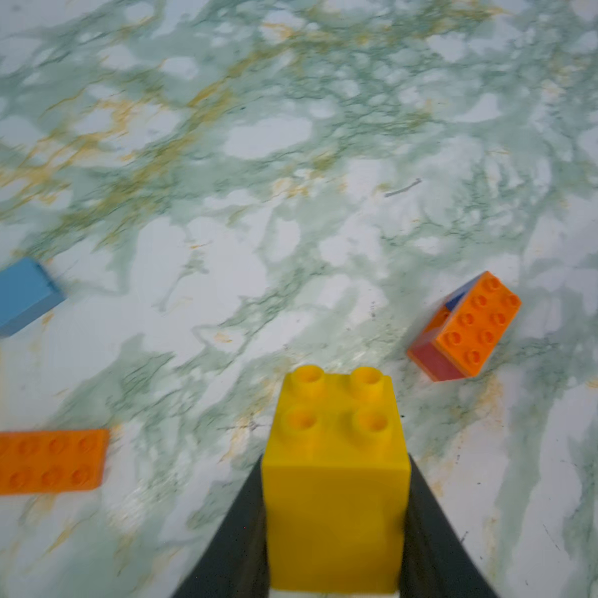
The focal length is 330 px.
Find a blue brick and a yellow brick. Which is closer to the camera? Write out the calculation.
Blue brick: pixel (18, 295), depth: about 21.9 cm
Yellow brick: pixel (337, 472), depth: about 7.8 cm
Comparison: 7.8 < 21.9
Closer to the camera: yellow brick
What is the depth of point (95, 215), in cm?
26.0
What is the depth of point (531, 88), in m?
0.390
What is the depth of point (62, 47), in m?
0.302
